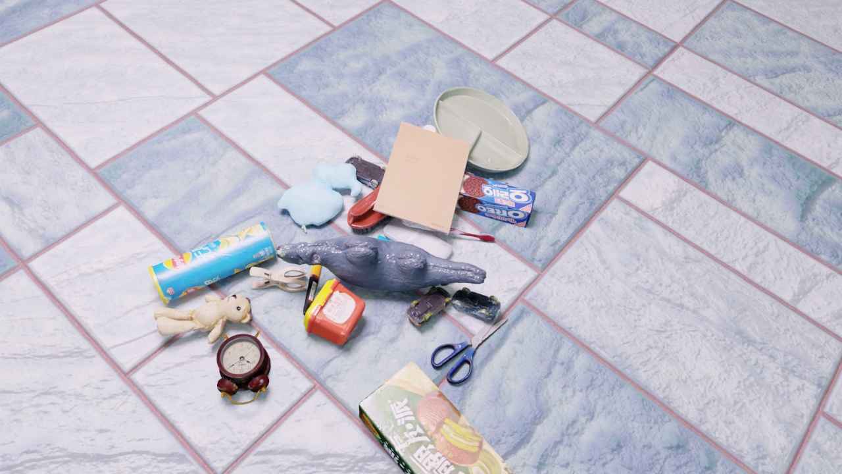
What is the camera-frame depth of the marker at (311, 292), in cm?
109.2
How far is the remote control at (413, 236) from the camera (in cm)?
116.3
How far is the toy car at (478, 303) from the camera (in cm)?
108.4
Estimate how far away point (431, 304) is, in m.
1.057
